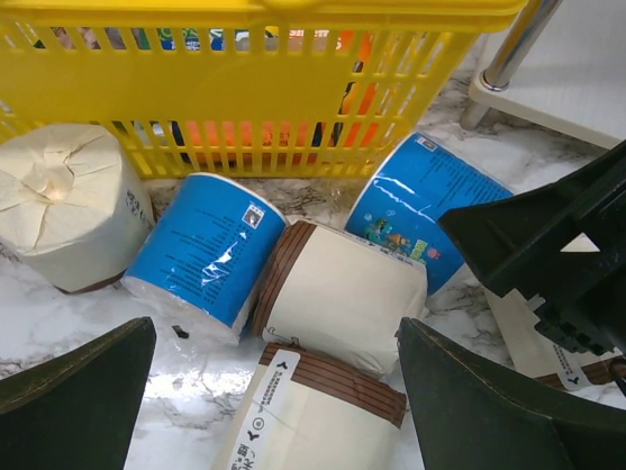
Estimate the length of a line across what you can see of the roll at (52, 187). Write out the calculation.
Physical size ≈ 13.6 cm
Edge pixels: (23, 135), (106, 281)
Apparent size = √((106 - 23)² + (281 - 135)²) = 168 px
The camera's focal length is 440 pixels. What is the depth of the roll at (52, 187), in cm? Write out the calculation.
Depth = focal length × physical size / apparent size = 440 × 13.6 / 168 = 35.6 cm
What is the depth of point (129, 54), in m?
0.278
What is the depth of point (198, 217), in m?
0.330
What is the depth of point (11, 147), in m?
0.337
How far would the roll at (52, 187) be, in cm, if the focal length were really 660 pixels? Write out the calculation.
Depth = focal length × physical size / apparent size = 660 × 13.6 / 168 = 53.4 cm
